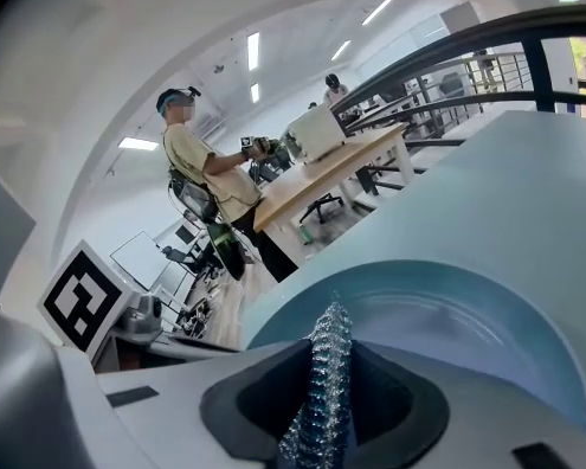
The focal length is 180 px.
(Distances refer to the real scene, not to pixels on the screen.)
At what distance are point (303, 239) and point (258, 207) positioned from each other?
106.6 cm

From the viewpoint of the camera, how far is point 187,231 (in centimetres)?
432.8

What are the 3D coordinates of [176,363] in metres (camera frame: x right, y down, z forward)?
(-0.095, 0.095, 0.110)

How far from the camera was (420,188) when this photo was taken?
0.739ft

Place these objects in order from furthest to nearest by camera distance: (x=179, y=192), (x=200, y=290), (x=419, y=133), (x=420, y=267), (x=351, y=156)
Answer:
(x=200, y=290) > (x=419, y=133) > (x=179, y=192) > (x=351, y=156) > (x=420, y=267)

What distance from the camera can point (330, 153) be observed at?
100.7 centimetres

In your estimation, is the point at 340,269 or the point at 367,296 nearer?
the point at 367,296

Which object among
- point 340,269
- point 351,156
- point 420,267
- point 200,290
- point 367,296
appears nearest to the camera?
point 420,267

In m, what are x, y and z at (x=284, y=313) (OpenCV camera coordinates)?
(-0.010, 0.079, 0.172)

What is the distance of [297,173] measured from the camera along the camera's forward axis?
1124 millimetres

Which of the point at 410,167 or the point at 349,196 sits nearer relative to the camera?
the point at 410,167

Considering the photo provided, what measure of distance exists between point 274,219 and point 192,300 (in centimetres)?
363.5

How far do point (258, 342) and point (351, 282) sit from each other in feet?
0.369

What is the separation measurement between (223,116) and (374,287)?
5920 millimetres

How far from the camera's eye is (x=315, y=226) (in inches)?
87.04

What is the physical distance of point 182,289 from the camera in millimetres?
3624

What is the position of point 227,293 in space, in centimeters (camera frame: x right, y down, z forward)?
(-97.9, 84.0, 254.4)

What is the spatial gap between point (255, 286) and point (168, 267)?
276.1 centimetres

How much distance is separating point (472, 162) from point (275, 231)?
67.4cm

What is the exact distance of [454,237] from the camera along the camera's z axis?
5.25 inches

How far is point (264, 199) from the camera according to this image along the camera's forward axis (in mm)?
1117

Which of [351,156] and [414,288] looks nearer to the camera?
[414,288]

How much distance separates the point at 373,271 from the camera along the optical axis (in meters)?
0.142
